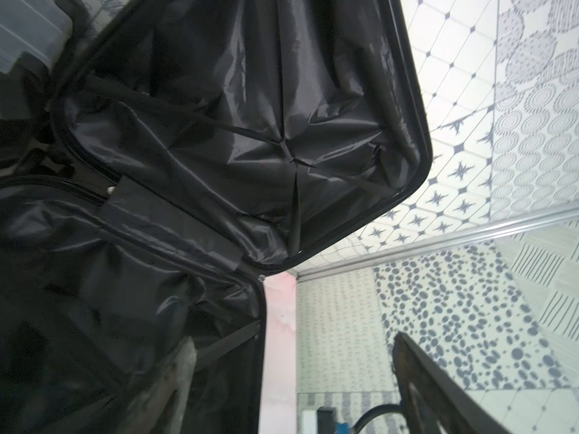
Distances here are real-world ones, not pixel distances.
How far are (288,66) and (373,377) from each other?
0.698 meters

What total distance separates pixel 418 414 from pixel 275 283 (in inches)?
26.56

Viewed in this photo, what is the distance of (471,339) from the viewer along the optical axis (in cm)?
56.6

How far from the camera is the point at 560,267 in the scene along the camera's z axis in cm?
54.6

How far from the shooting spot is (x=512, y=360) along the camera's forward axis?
508 mm

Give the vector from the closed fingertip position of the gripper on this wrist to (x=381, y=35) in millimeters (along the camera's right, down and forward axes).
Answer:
(98, -234, 163)

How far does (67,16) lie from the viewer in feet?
0.898

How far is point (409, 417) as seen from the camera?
0.084m

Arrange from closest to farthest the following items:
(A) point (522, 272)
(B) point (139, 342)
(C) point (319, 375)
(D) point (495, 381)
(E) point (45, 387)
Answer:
(E) point (45, 387) → (B) point (139, 342) → (D) point (495, 381) → (A) point (522, 272) → (C) point (319, 375)

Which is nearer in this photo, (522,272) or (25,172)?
(25,172)

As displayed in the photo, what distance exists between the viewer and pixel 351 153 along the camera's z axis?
0.415 m

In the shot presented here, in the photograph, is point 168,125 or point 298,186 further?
point 298,186

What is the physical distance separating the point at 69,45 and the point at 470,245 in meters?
0.885

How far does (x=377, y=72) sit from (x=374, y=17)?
58 mm

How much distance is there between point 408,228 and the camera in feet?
2.173

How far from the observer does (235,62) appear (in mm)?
310

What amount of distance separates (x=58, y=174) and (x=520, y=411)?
87.1 cm

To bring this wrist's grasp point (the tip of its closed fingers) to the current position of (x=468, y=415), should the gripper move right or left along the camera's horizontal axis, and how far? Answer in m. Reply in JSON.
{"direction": "right", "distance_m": 0.042}

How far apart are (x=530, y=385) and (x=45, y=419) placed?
0.785m

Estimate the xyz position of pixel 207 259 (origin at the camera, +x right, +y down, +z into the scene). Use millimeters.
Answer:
(-136, 66, 411)

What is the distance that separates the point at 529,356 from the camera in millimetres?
497

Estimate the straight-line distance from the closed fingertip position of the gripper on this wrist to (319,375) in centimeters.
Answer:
73.4

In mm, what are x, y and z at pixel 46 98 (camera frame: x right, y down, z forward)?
(-260, -119, 264)

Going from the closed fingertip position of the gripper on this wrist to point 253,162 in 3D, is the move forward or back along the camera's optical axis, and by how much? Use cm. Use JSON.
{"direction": "forward", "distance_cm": 29.1}

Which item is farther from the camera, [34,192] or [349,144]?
[349,144]

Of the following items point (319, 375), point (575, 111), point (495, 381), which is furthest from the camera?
point (319, 375)

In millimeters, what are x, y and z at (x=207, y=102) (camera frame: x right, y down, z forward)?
(-111, -146, 330)
